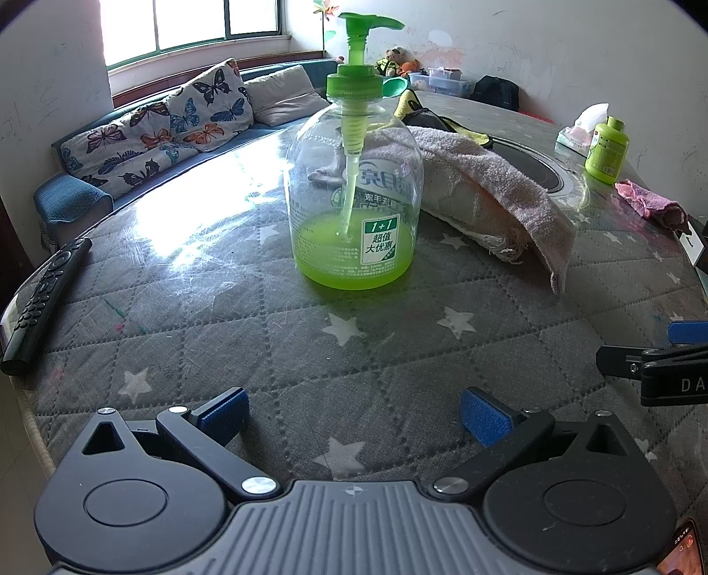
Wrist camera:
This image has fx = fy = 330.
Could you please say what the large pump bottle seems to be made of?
It seems to be made of clear plastic, with a green plastic pump.

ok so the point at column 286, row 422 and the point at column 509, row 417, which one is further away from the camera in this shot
the point at column 286, row 422

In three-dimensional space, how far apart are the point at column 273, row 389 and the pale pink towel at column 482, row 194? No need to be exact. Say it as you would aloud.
one hundred ninety-four millimetres

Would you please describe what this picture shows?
An open gripper faces a table with a star-patterned grey cover, holding a clear pump bottle of green liquid, a towel, a remote control and other items, with a sofa and cushions by a window behind.

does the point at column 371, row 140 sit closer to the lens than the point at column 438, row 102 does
yep

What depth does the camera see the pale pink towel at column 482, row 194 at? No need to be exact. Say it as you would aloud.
two hundred nineteen millimetres

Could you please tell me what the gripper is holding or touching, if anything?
Nothing; its jaws are open and empty.

